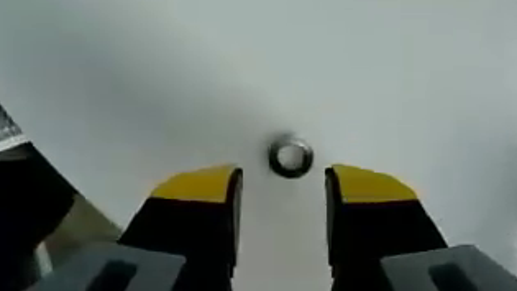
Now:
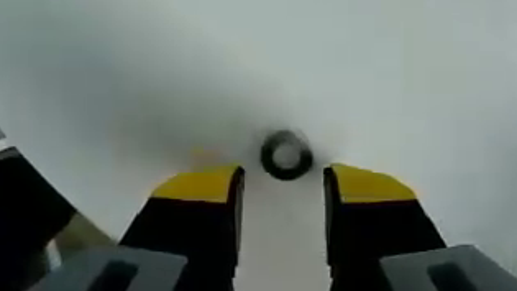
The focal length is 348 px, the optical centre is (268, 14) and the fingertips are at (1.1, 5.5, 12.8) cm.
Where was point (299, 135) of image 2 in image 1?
[302, 137]
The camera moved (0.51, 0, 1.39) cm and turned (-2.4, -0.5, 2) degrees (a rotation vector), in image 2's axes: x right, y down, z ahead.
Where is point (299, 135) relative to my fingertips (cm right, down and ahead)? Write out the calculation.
In image 1: (302, 137)
Lens distortion: too large to triangulate
Estimated depth: about 12.6 cm
Right of the camera = (x - centre x) * depth / focal length = (299 - 268) * 12.6 / 348 = 1.1 cm
Down from the camera = (y - centre y) * depth / focal length = (135 - 14) * 12.6 / 348 = 4.4 cm
Offset = (right, down, depth) - fingertips = (1.1, 4.4, 12.6) - (1.1, 5.5, 12.8) = (0.0, -1.1, -0.2) cm
Would the fingertips close on that exact spot? yes
